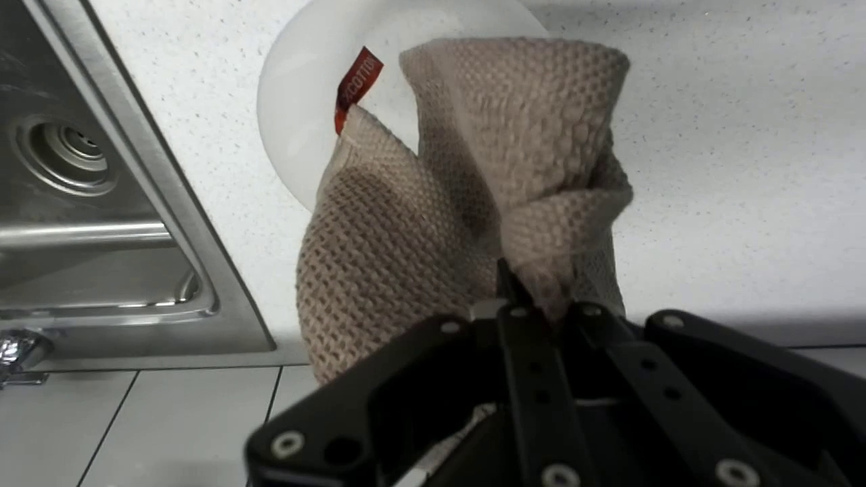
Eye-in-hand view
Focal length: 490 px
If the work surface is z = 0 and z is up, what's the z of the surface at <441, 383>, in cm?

Its height is 29.8 cm.

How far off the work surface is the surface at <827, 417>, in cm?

Its height is 31.2 cm.

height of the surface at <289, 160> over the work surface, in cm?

It's 8.1 cm up.

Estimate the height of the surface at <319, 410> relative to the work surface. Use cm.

It's 31.3 cm up.

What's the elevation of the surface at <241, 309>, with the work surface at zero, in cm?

Its height is 0.0 cm.

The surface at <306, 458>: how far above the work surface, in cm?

It's 32.3 cm up.

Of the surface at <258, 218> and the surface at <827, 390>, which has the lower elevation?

The surface at <258, 218> is lower.

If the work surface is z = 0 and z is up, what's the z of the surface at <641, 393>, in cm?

It's 31.2 cm up.

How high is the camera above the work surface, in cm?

It's 35.6 cm up.

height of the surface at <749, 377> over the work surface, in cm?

It's 30.0 cm up.

